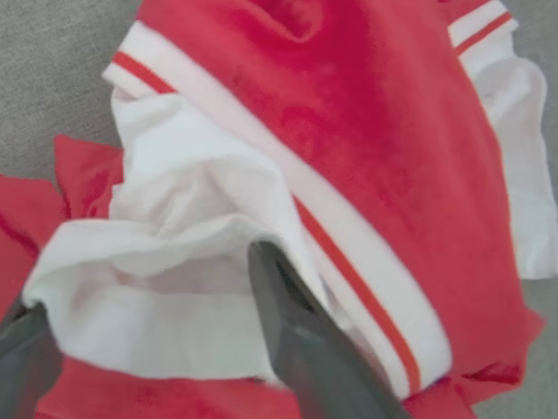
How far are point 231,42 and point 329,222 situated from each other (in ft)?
0.19

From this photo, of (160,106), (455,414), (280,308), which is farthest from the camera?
(455,414)

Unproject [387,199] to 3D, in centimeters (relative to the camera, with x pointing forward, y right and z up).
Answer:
(13.9, 3.0, 0.3)

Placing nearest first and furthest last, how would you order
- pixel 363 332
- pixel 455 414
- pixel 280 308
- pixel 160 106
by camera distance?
pixel 280 308, pixel 160 106, pixel 363 332, pixel 455 414

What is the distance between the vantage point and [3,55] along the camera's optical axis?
6.46 inches

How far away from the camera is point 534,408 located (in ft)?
0.74

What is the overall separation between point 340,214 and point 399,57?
0.156 ft

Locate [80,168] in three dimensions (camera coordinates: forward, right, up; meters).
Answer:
(0.138, -0.065, 0.013)

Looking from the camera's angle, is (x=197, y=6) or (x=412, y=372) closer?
(x=197, y=6)

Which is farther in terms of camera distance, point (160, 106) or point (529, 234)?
point (529, 234)

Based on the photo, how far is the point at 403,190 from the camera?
5.49 inches

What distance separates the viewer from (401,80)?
0.446ft

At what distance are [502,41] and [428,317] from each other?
0.423ft

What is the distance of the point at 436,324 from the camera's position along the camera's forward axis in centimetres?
14.6

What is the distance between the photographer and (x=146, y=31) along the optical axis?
12.2cm

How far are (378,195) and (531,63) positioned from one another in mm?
112

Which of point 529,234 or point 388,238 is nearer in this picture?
point 388,238

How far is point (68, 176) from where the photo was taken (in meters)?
0.14

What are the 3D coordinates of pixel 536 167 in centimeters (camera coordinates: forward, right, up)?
(20.8, 10.3, 1.8)

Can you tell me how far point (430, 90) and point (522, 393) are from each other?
153 millimetres

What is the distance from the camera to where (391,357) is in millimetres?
142

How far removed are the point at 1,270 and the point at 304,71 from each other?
0.372 ft

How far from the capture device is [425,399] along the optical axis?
0.16m
